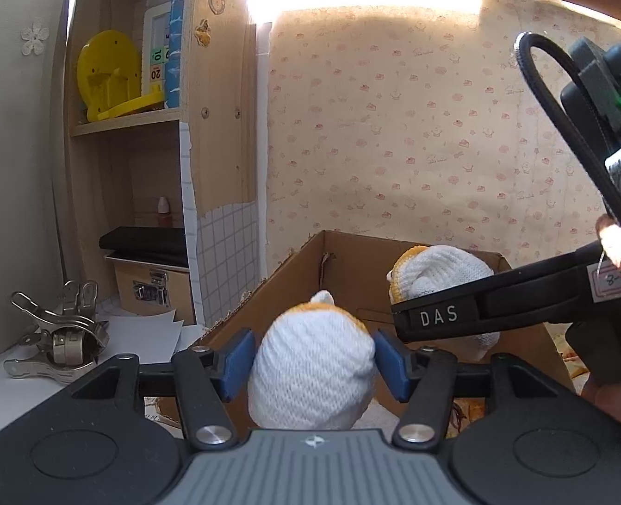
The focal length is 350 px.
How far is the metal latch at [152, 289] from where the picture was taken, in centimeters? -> The metal latch at [152, 289] sits about 39.4 cm away.
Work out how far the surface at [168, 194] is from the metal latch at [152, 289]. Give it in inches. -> Best guess: 5.3 in.
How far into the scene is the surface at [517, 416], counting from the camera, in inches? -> Roughly 2.3 in.
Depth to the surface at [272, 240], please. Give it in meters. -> 0.440 m from the camera.
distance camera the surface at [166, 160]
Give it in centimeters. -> I'd say 42.9 cm.
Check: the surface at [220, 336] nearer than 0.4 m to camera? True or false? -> true
